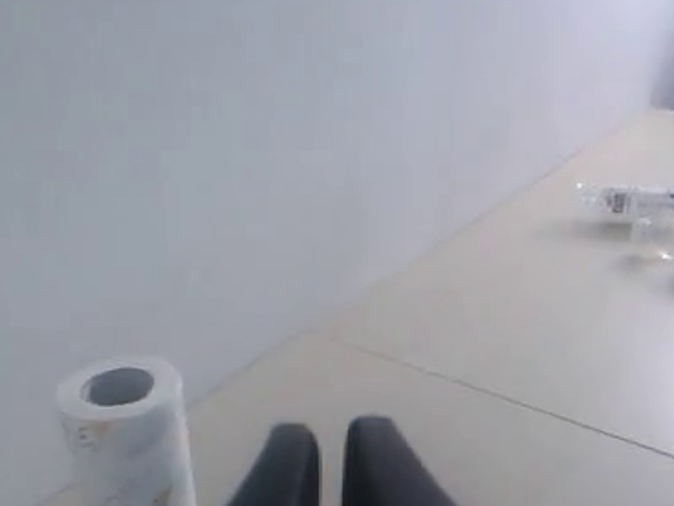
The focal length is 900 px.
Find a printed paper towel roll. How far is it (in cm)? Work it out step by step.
Location: (123, 417)
Opposite edges: (84, 494), (190, 474)
Size in the image = sqrt((190 - 84)^2 + (494 - 474)^2) = 108 px
Actual size ≈ 7.1 cm
Distance from the camera = focal length * actual size / size in the image = 900 * 7.1 / 108 = 59.2 cm
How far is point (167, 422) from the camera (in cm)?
59.7
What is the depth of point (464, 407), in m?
0.977
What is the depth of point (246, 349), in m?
1.046
